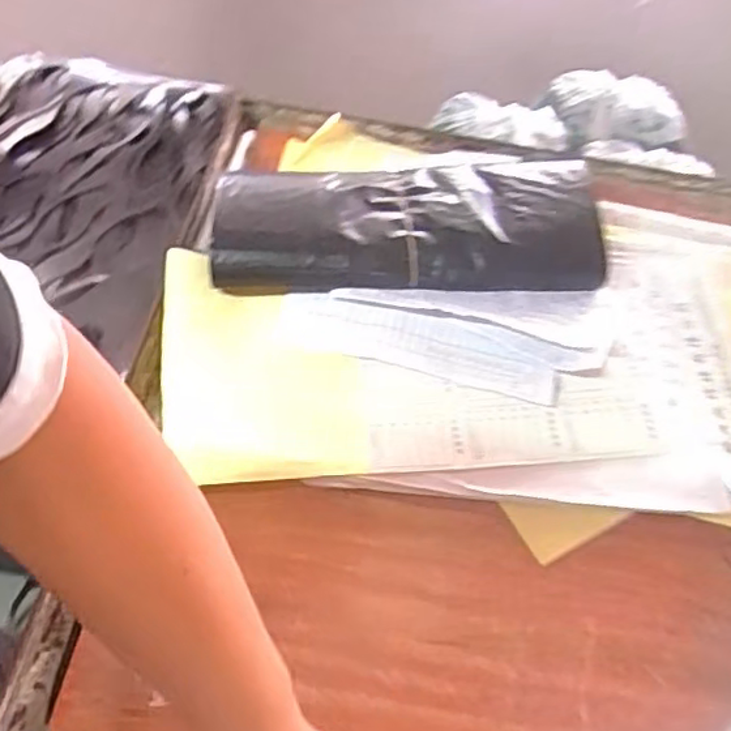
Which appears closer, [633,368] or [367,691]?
[367,691]

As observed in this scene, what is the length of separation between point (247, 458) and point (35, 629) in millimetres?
162

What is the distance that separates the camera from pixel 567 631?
48.4cm

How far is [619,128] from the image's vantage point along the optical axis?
1.484 metres

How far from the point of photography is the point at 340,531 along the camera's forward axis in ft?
1.686

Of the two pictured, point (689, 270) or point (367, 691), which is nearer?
point (367, 691)

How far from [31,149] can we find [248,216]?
3.271 ft

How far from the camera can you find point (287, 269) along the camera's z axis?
22.75 inches

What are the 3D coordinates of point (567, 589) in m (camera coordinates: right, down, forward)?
(0.130, 0.145, 0.498)

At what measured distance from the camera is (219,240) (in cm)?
57.0

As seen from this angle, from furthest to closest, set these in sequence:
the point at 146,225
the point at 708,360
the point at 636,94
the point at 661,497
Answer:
the point at 636,94 > the point at 146,225 > the point at 708,360 > the point at 661,497

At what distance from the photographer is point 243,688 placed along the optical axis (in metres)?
0.330

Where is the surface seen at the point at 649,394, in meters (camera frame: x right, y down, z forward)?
(0.207, 0.021, 0.561)

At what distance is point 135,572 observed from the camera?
1.020 ft

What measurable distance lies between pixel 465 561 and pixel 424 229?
0.248 metres

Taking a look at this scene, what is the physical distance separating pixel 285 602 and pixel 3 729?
6.80 inches

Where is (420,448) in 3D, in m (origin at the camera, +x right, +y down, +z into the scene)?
(0.038, 0.057, 0.531)

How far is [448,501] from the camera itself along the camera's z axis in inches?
20.49

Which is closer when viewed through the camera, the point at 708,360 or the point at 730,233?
the point at 708,360

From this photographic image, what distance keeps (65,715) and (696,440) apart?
1.459ft

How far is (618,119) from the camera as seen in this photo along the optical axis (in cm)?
147.1

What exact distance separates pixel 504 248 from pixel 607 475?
0.604ft

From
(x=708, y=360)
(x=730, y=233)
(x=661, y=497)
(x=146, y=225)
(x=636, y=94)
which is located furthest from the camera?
(x=636, y=94)
